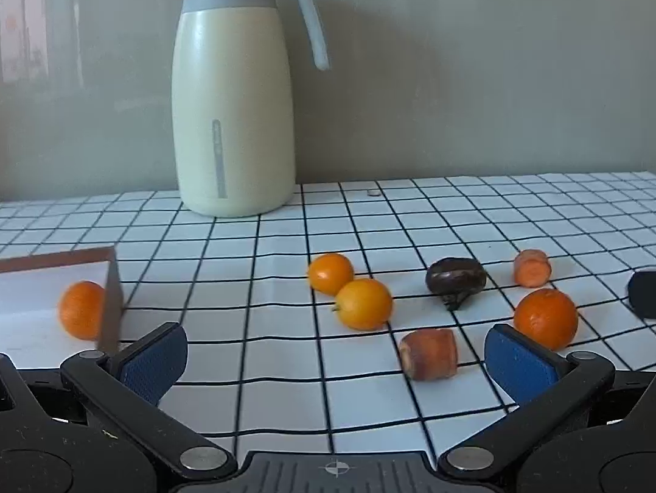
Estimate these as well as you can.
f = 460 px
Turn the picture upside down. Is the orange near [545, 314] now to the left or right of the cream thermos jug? left
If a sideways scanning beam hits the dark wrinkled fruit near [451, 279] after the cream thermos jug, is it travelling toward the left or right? right
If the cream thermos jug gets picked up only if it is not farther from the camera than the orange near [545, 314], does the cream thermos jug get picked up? no
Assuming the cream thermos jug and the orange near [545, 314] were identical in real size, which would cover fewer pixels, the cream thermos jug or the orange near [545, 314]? the cream thermos jug
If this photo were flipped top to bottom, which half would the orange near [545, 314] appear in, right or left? right
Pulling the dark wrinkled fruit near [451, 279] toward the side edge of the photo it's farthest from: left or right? left
